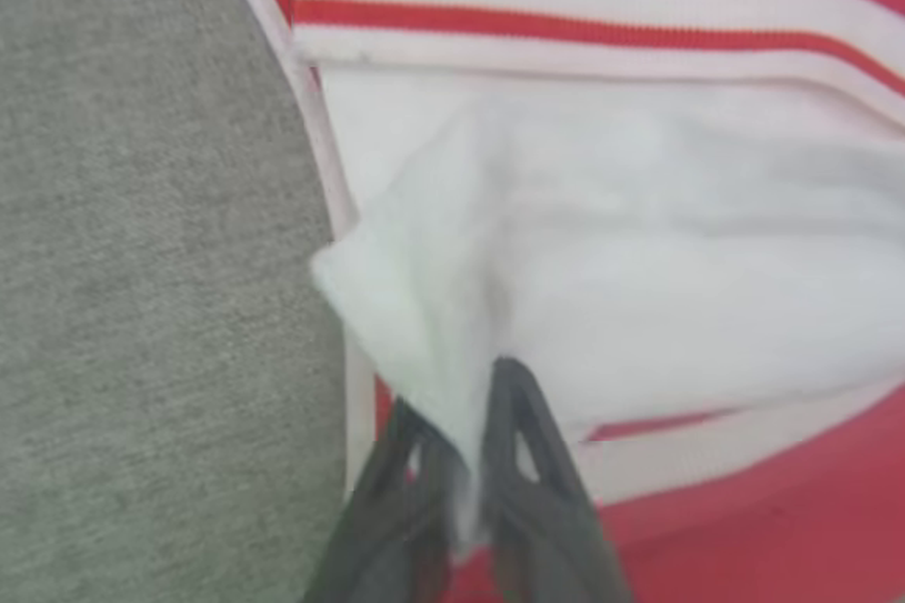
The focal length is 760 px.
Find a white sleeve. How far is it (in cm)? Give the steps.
Position in the image: (751, 246)
Opposite edges: (779, 103), (840, 394)
Apparent size = √((840 - 779)² + (394 - 103)²) = 297 px
Real size ≈ 5.1 cm
Distance from the camera = focal length · real size / apparent size = 760 · 5.1 / 297 = 13.1 cm
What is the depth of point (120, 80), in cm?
13.1
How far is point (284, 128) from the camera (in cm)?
13.4
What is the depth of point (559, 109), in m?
0.12
